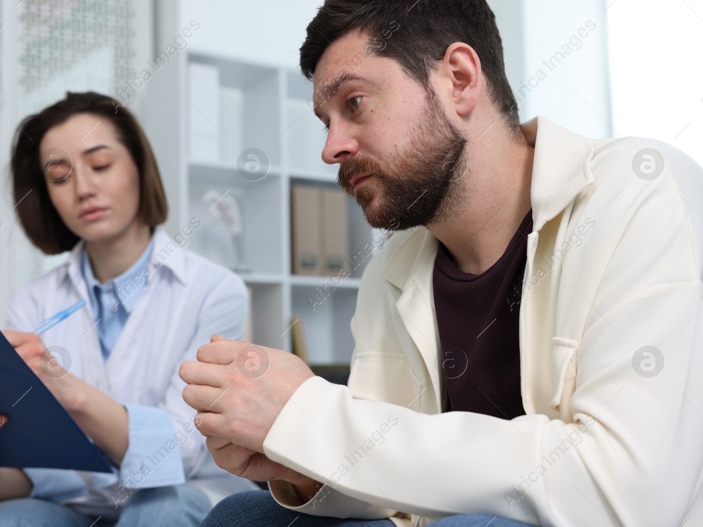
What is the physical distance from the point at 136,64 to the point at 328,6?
202 cm

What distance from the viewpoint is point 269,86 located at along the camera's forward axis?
108 inches

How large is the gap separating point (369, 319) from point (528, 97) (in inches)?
78.5

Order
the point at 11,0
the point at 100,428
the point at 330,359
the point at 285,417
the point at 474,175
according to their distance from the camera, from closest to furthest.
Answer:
the point at 285,417 < the point at 474,175 < the point at 100,428 < the point at 11,0 < the point at 330,359

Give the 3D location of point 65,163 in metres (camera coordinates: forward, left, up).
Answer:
(1.58, 0.70, 0.25)

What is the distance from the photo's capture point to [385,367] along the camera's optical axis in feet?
3.44

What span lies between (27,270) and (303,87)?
137 centimetres

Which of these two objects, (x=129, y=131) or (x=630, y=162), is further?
(x=129, y=131)

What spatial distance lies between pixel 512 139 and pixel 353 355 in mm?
441

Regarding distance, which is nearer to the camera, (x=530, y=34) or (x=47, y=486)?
(x=47, y=486)

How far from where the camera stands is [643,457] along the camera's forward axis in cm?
57

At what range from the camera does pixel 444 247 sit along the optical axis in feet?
3.50

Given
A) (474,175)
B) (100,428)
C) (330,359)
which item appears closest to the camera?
(474,175)

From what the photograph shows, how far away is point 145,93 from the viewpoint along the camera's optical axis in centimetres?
273

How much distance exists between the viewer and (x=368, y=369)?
1055 millimetres

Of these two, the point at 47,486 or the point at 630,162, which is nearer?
the point at 630,162

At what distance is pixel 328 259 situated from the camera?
277cm

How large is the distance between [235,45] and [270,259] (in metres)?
1.01

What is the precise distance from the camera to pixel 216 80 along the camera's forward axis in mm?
2602

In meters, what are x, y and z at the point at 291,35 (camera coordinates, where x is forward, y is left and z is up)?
(2.99, 0.28, 1.06)

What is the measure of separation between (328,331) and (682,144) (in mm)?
1702

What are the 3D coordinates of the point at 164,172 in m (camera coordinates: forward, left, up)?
(2.59, 0.76, 0.37)

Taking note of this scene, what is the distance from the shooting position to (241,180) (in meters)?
2.74
